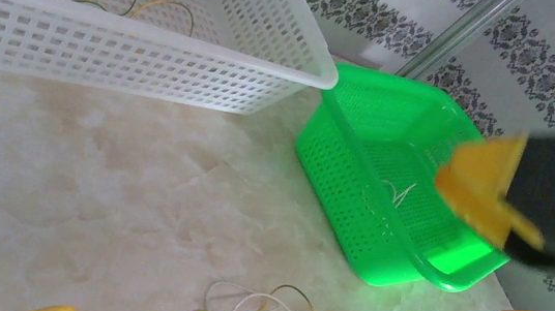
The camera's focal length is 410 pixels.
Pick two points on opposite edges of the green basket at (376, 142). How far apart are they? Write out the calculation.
Real size: about 26.0 cm
Opposite edges: (351, 66), (458, 291)
Apparent size = sqrt((458 - 351)^2 + (291 - 66)^2) = 249 px
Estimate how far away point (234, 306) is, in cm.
32.3
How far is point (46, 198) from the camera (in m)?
0.274
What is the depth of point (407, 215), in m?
0.559
